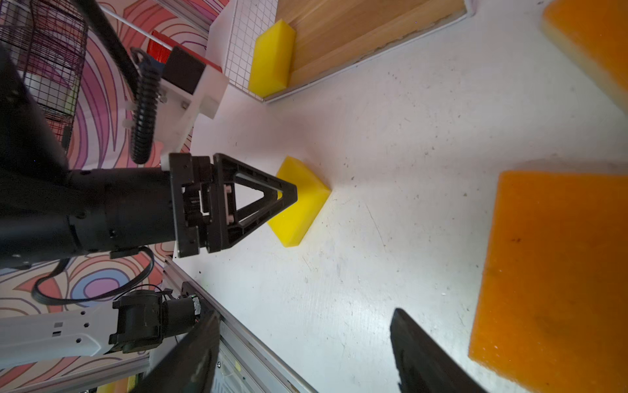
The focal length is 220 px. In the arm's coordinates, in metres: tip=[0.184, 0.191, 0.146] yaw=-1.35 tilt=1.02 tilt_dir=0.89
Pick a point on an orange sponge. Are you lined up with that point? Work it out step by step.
Orange sponge: pixel (550, 272)
Going straight down, the gripper lands at: (412, 290)
Gap right in the image ≈ 0.082 m
Gap up in the image ≈ 0.018 m
Image right, in the arm's axes = (cos(yaw), sin(yaw)) = (cos(-1.35), sin(-1.35)) = (0.219, -0.976)
Image up, in the arm's axes = (-sin(yaw), cos(yaw)) = (0.976, 0.219)
Move = gap right * image right + gap up * image up = 0.082 * (0.219, -0.976) + 0.018 * (0.976, 0.219) = (0.036, -0.076) m
Goal = tip + move = (0.184, 0.191) + (0.036, -0.076) = (0.220, 0.115) m
Distance to move = sqrt(0.036^2 + (-0.076)^2) = 0.084 m
Lined up (within 0.02 m)? 0.084 >= 0.02, so no
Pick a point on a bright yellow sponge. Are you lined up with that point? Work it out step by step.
Bright yellow sponge: pixel (303, 210)
Going straight down, the gripper lands at: (412, 290)
Gap right in the image ≈ -0.105 m
Gap up in the image ≈ 0.077 m
Image right, in the arm's axes = (cos(yaw), sin(yaw)) = (cos(-1.35), sin(-1.35)) = (0.219, -0.976)
Image up, in the arm's axes = (-sin(yaw), cos(yaw)) = (0.976, 0.219)
Move = gap right * image right + gap up * image up = -0.105 * (0.219, -0.976) + 0.077 * (0.976, 0.219) = (0.052, 0.119) m
Goal = tip + move = (0.184, 0.191) + (0.052, 0.119) = (0.236, 0.310) m
Distance to move = sqrt(0.052^2 + 0.119^2) = 0.130 m
Lined up (within 0.02 m)? 0.130 >= 0.02, so no
